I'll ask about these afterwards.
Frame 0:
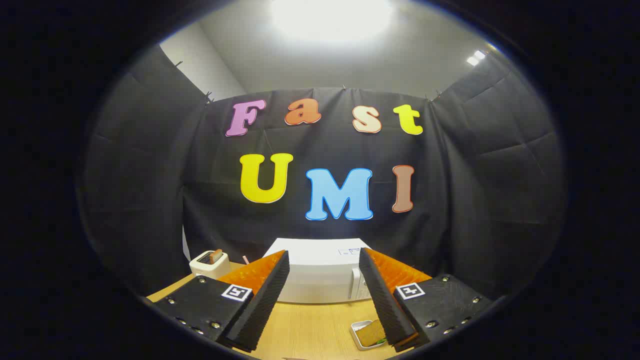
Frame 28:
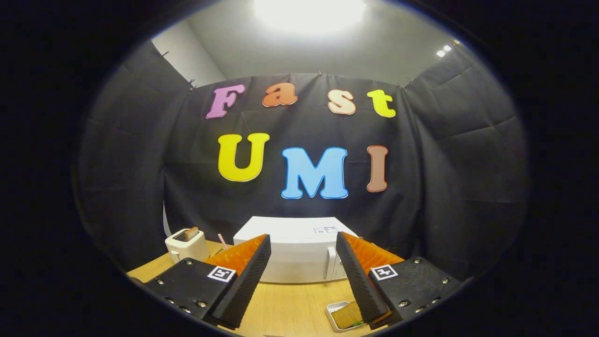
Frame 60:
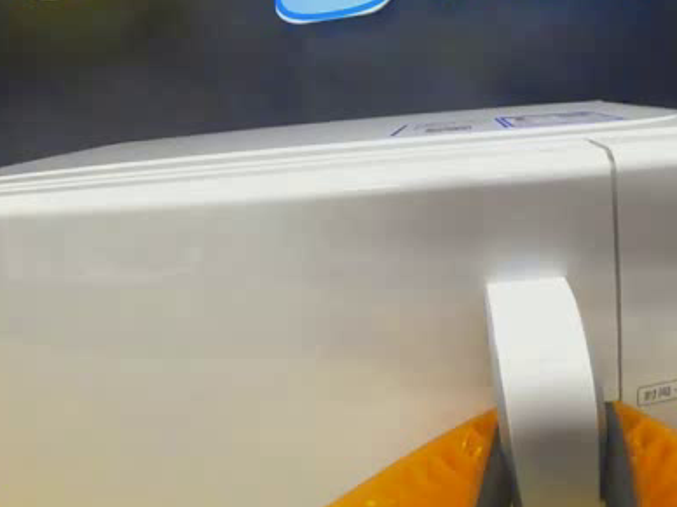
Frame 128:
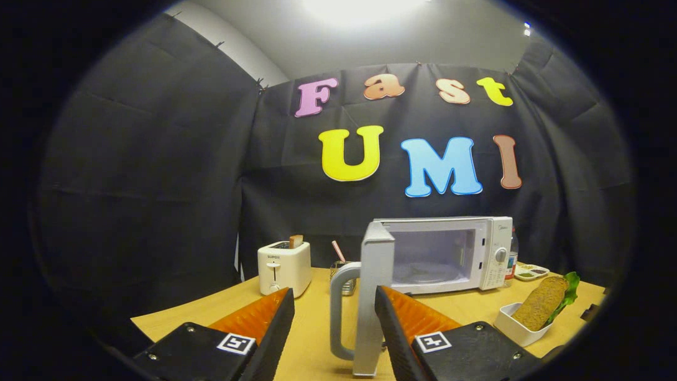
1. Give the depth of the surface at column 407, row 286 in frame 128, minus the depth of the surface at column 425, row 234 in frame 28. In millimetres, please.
-135 mm
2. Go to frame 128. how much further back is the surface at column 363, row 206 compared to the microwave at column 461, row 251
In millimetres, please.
approx. 358 mm
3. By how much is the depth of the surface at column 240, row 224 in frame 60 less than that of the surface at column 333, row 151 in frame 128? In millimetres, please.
837 mm
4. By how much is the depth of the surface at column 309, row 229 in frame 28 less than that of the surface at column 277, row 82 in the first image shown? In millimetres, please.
1429 mm
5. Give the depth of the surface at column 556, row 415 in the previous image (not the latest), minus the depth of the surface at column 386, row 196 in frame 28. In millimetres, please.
-719 mm
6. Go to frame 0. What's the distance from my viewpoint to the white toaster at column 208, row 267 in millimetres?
approx. 442 mm
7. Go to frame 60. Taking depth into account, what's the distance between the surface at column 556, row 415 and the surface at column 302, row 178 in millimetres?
approx. 84 mm
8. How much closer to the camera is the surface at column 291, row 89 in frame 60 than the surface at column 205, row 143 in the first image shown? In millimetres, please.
381 mm
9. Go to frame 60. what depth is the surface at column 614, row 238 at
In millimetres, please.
approx. 125 mm
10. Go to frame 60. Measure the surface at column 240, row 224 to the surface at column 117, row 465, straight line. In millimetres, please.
approx. 119 mm
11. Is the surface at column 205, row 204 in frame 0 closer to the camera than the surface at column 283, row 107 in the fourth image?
yes
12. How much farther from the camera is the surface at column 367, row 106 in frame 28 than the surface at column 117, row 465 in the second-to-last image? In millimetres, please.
700 mm
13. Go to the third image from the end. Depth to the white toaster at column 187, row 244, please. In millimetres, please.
approx. 409 mm
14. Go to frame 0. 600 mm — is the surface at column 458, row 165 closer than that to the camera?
no
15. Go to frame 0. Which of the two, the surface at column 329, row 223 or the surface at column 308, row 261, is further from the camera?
the surface at column 329, row 223
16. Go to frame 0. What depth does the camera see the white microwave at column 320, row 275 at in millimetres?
approx. 471 mm
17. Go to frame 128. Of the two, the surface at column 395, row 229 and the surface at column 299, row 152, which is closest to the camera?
the surface at column 395, row 229
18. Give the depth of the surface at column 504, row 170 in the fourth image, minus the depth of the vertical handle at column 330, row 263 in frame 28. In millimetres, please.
298 mm
